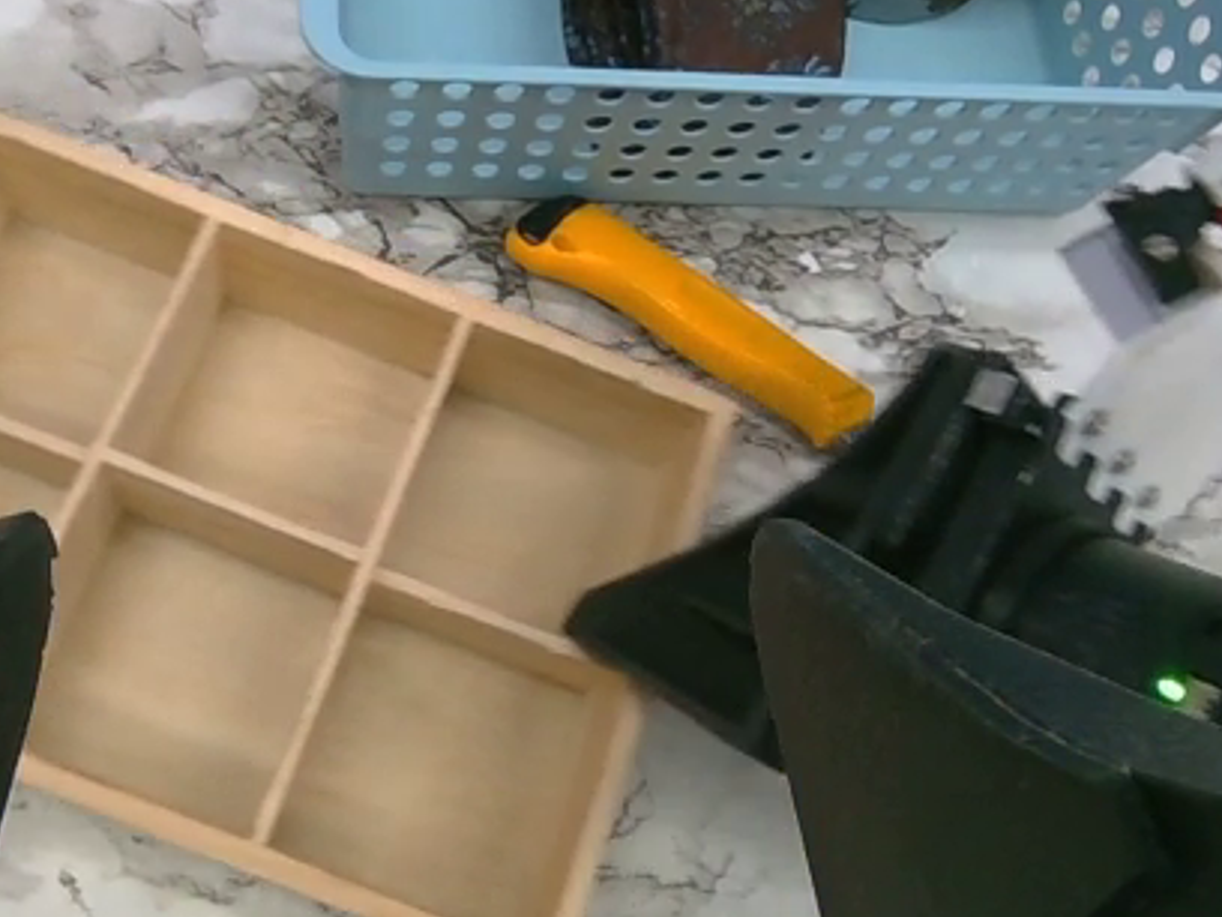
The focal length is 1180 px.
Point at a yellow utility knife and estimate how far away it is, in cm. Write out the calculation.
Location: (684, 310)
Opposite edges: (673, 351), (715, 282)
Apparent span = √((715 - 673)² + (351 - 282)²) = 81 px
Actual span ≈ 2.6 cm
Depth = focal length · actual span / apparent span = 1180 · 2.6 / 81 = 37.9 cm
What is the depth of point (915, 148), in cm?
36.6
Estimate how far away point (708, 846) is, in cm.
33.7
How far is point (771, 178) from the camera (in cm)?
38.8
